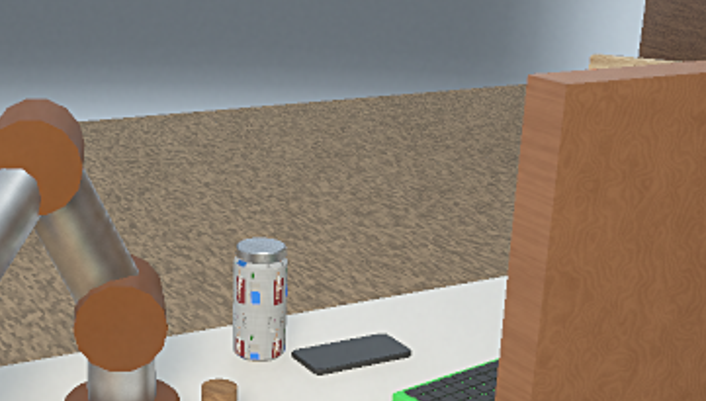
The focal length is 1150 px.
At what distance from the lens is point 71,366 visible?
1.38 meters

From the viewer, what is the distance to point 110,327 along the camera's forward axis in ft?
3.78

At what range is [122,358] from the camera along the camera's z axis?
3.822 ft

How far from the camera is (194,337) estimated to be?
149.0cm

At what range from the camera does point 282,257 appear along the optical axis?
4.599 feet

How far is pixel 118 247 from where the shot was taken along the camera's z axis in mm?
1168

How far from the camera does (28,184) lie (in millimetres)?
1090

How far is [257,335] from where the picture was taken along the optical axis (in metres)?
1.41

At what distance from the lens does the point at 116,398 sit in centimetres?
119.2
